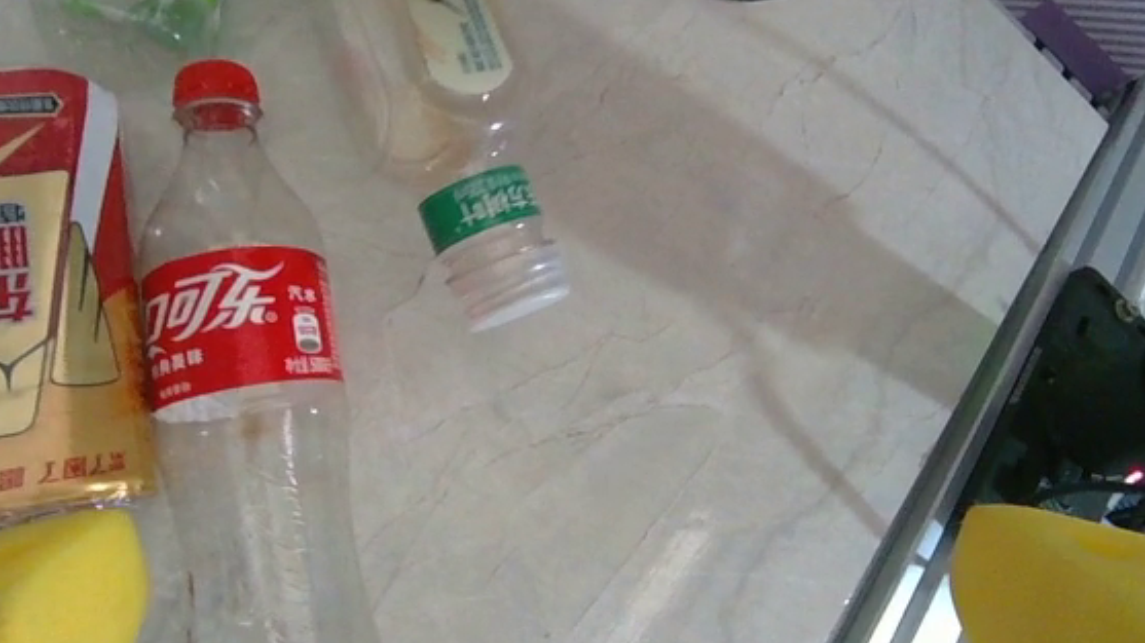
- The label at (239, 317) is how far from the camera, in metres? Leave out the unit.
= 0.250
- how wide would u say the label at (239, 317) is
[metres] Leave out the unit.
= 0.058
